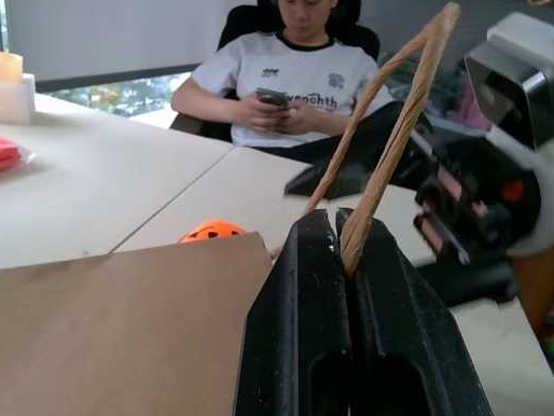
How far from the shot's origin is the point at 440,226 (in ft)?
0.72

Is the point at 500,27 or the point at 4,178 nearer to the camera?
the point at 500,27

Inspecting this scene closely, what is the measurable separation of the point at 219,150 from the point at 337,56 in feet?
1.92

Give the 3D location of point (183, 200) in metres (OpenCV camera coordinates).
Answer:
(-0.111, -0.009, 0.515)

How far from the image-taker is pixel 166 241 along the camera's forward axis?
0.42m

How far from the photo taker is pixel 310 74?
3.583 ft

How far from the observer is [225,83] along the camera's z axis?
1.11m

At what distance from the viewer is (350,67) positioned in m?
1.12

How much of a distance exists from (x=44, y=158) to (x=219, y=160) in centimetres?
23.6

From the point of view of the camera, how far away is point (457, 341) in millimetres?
62

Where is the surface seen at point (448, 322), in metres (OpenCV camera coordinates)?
(0.026, 0.017, 0.064)

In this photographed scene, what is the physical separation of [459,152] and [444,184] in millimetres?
18

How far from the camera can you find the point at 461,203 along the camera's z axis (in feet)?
0.67

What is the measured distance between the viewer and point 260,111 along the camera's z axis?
99.2cm

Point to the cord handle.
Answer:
(398, 133)

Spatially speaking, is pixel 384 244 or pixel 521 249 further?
pixel 521 249

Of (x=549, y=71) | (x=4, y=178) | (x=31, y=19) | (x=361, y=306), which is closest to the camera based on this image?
(x=361, y=306)

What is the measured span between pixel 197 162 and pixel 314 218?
56.9 cm
